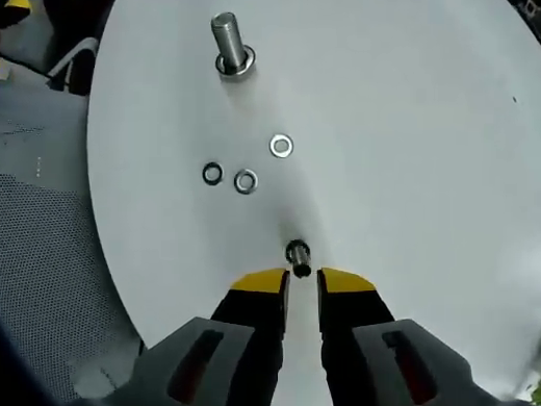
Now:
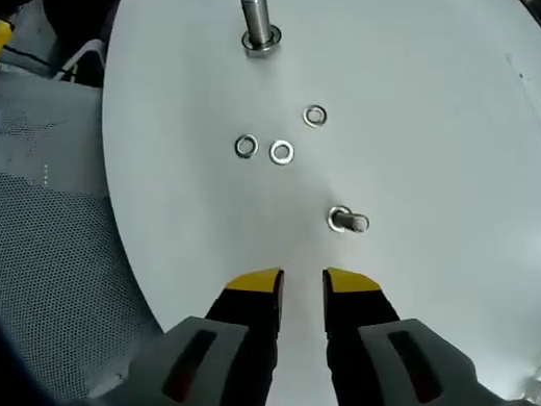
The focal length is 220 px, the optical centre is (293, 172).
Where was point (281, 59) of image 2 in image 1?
[255, 82]
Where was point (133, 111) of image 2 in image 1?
[115, 126]
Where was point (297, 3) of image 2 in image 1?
[279, 19]
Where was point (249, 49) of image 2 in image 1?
[222, 73]
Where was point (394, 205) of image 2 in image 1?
[356, 238]
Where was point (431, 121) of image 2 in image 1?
[405, 152]
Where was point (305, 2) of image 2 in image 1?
[287, 18]
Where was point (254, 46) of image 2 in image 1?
[227, 69]
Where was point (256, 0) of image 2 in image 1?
[226, 25]
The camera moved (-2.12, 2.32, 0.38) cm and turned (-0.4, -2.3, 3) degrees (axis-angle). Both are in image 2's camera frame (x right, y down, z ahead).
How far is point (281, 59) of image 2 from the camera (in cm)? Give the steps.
Match in image 1: (255, 82)
Lens distortion: too large to triangulate
Depth by eye ≈ 18.6 cm
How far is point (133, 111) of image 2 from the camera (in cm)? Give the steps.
Match in image 1: (115, 126)
Lens distortion: too large to triangulate
Depth by eye ≈ 18.3 cm
